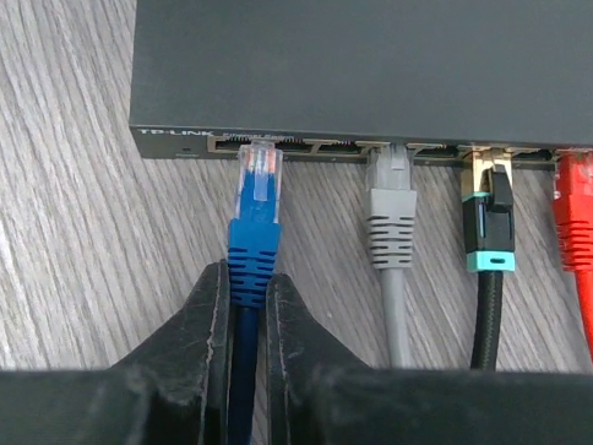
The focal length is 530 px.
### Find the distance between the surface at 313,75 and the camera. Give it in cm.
Maybe 14.1 centimeters.

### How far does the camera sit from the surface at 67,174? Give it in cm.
The surface at 67,174 sits about 15.1 centimeters away.

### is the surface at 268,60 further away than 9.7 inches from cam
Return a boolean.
False

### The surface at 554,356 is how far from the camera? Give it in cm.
It's about 16.2 centimeters away.

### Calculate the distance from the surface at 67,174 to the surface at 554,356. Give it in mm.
It's about 154 millimeters.

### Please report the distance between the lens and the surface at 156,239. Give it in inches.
The camera is 5.9 inches from the surface at 156,239.

